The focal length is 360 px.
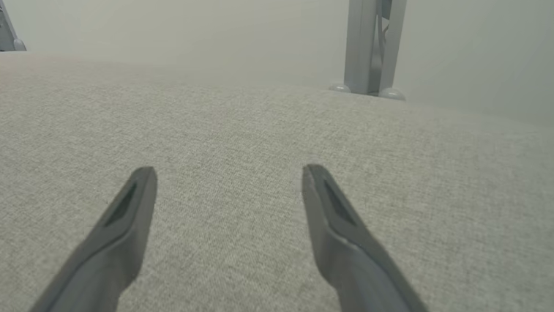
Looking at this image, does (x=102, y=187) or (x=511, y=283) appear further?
(x=102, y=187)

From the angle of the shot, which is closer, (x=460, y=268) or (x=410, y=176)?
(x=460, y=268)

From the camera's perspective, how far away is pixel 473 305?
0.121 m

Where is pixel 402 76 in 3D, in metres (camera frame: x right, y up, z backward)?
(0.177, 0.115, -0.545)

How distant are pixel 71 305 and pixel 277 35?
56.9 cm

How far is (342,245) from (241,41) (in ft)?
1.925

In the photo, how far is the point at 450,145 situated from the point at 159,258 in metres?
0.160

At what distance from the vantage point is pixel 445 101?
0.538 m

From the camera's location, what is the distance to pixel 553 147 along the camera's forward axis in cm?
20.5

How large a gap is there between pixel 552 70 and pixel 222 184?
0.461 m

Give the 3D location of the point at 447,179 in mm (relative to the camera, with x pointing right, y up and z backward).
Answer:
(76, -10, -177)

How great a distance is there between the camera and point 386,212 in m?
0.157

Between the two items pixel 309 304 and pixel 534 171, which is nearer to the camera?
pixel 309 304

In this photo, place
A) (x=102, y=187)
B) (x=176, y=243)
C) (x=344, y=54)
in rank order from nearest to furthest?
(x=176, y=243) < (x=102, y=187) < (x=344, y=54)

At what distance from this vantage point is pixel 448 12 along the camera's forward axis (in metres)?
0.473

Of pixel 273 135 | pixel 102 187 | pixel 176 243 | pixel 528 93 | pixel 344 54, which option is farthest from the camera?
pixel 344 54

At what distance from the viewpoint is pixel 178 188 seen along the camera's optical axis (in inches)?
6.68

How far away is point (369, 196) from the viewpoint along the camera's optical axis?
165mm

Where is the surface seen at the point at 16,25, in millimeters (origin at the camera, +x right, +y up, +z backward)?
(-732, 369, -908)

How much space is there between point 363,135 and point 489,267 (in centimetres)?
9.7

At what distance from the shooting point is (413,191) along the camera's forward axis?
0.552 ft

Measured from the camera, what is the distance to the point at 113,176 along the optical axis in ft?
0.586
